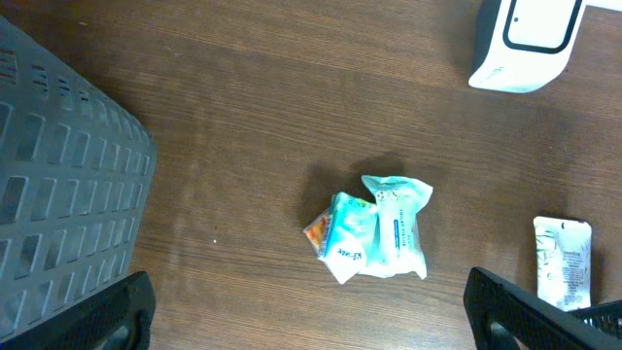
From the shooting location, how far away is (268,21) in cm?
40.9

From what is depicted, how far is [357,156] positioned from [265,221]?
0.139m

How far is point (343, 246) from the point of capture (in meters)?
0.332

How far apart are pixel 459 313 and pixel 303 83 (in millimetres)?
345

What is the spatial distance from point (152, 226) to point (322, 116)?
249mm

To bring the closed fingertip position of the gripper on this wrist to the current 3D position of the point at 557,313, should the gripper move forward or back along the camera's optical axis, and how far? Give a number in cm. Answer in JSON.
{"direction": "back", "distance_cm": 2.7}

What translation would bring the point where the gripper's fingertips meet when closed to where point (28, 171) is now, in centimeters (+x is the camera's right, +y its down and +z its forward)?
(-16.8, -3.6, 9.1)

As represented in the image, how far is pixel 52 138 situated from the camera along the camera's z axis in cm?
20.0

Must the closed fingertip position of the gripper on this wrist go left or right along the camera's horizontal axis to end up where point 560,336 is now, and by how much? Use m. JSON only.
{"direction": "right", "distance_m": 0.050}

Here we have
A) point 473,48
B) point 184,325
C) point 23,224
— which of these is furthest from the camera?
point 473,48

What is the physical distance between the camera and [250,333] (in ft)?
1.232

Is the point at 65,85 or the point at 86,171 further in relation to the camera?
the point at 86,171

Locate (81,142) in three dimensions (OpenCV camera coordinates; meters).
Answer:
(-0.169, -0.024, 0.229)

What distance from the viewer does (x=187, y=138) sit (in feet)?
1.290

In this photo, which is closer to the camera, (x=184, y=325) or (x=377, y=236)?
(x=377, y=236)

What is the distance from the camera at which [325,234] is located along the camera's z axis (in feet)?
1.126

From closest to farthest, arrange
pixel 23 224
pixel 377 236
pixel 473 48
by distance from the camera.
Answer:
1. pixel 23 224
2. pixel 377 236
3. pixel 473 48

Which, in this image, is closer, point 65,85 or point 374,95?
point 65,85

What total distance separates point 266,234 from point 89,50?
32.7cm

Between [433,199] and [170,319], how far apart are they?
0.352 meters

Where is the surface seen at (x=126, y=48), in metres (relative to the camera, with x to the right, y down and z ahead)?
(-0.237, -0.164, 0.401)

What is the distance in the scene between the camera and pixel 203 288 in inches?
14.91

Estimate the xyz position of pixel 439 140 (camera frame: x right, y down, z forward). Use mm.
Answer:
(163, -45, 400)

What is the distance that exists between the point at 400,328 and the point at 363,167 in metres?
0.200

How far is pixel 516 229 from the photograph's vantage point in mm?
393

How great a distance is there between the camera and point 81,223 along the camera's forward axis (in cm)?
25.1

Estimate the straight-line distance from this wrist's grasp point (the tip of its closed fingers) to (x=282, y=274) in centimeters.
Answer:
30.2
